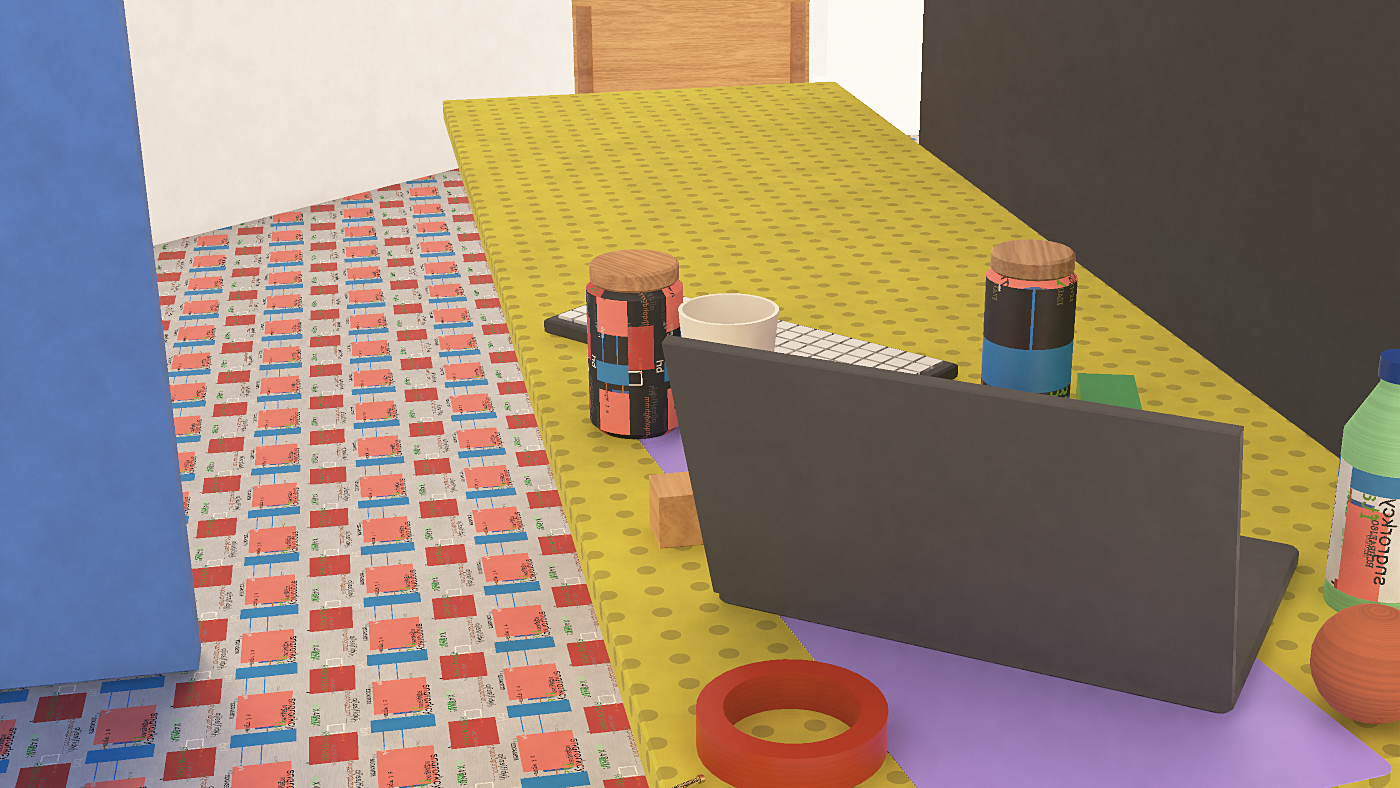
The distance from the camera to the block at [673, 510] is forty-nine inches.
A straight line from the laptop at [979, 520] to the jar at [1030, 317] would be fifteen inches long.
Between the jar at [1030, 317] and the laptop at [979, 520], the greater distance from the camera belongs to the jar.
